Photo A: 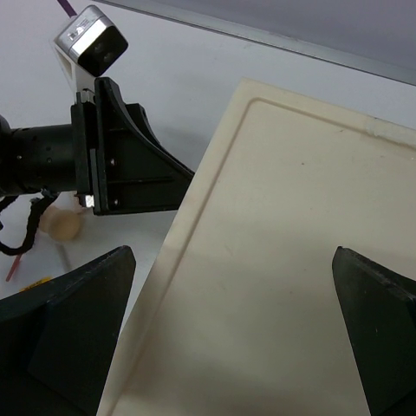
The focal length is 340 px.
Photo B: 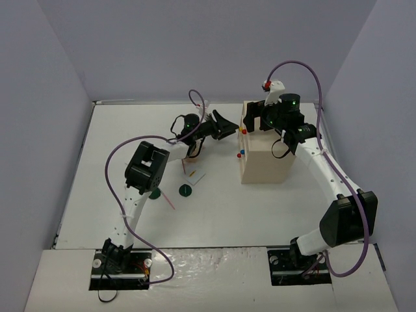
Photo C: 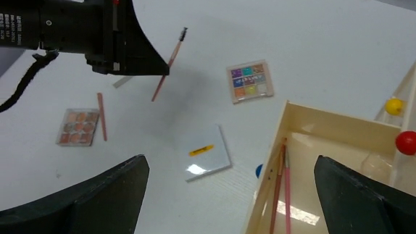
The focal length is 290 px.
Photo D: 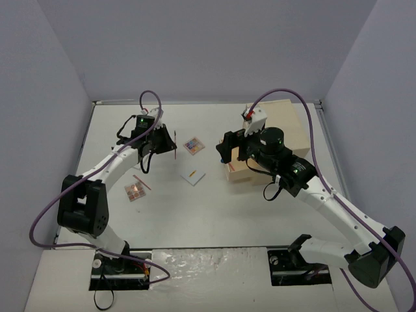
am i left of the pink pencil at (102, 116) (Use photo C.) no
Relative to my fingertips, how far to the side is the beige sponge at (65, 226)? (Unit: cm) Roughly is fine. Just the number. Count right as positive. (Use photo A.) -20
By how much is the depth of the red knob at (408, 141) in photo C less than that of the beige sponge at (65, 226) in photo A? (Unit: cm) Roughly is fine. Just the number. 19
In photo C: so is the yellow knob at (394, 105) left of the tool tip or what no
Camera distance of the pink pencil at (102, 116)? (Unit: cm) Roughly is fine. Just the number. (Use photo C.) 52
